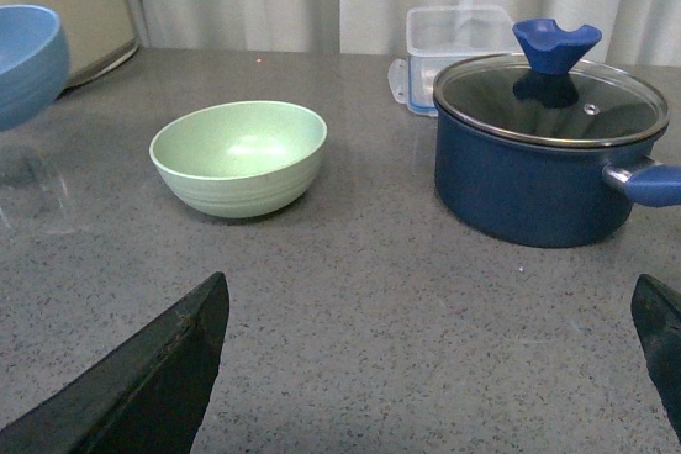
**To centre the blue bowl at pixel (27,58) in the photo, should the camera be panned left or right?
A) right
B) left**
B) left

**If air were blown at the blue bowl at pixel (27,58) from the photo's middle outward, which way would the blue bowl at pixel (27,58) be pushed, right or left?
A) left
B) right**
A) left

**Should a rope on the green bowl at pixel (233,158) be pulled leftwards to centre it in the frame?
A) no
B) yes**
A) no

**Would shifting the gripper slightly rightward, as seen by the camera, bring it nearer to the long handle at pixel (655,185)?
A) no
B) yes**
B) yes

